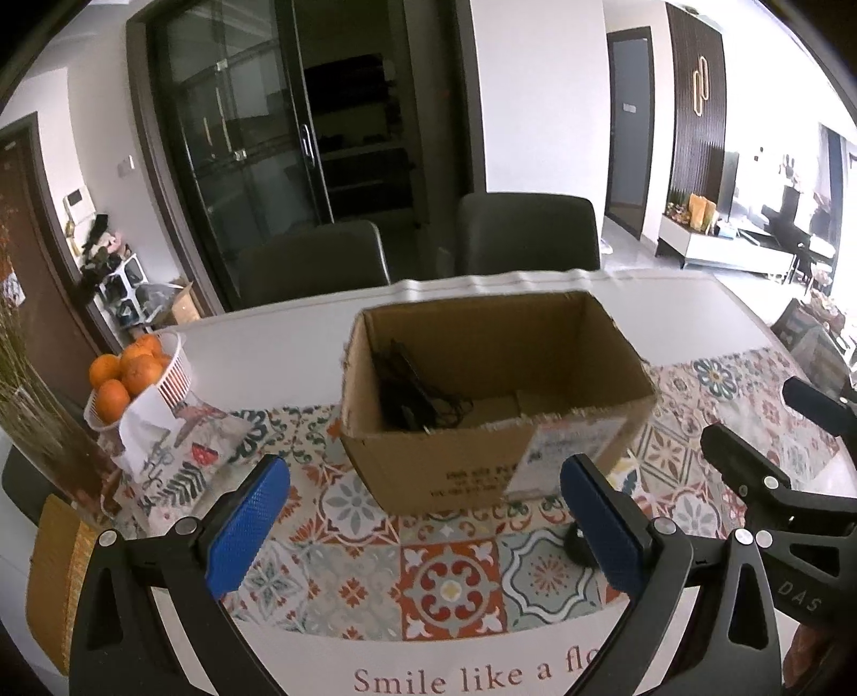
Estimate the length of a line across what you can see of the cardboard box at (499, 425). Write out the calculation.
True size ~ 19.5 cm
Edges: (485, 296), (508, 499)
Size in the image = sqrt((508 - 485)**2 + (499 - 296)**2) = 204 px
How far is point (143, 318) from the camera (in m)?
1.305
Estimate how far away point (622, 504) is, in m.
0.073
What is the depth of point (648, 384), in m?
0.211
